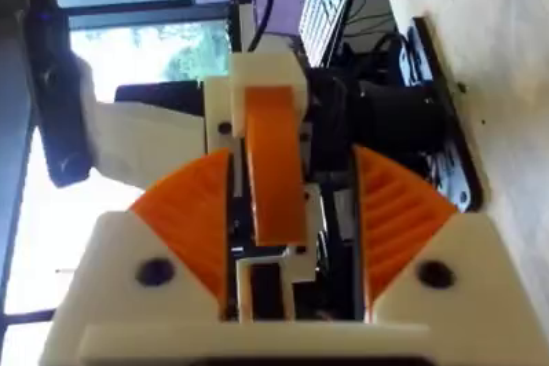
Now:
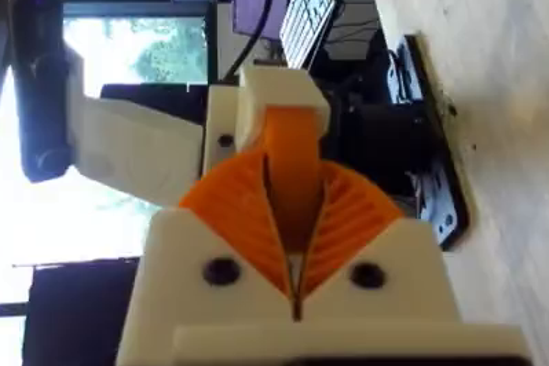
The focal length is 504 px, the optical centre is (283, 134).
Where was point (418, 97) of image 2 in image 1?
[429, 77]
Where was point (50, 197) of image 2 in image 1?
[88, 204]
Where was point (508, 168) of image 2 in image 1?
[516, 141]
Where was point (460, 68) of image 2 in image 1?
[466, 45]
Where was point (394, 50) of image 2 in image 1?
[404, 33]
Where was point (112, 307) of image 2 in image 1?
hidden
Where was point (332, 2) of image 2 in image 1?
out of view
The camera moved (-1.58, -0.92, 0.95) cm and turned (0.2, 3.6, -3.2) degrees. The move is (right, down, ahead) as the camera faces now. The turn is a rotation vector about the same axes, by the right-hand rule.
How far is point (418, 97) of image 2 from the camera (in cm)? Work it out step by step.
Match in image 1: (429, 77)
Lens distortion: small
With the camera's turn undone = (429, 77) rotated by (-0.2, -3.6, 3.2) degrees = (398, 87)
Shift in x = 398 − 418 = -20 px
Pixels from centre = 398 − 283 = 115 px
Depth = (focal length × move right − pixels from centre × move ahead) ÷ shift = (504 × (-1.58) − 115 × 0.95) ÷ (-20) = (-796.32 − 109.25) ÷ (-20) = -905.57 ÷ (-20) = 45.3 cm
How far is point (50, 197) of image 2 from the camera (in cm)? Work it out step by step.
Match in image 1: (88, 204)
Lens distortion: small
With the camera's turn undone = (88, 204) rotated by (-0.2, -3.6, 3.2) degrees = (47, 196)
Shift in x = 47 − 50 = -3 px, too small to triangulate
Depth by eye ≈ 243.6 cm
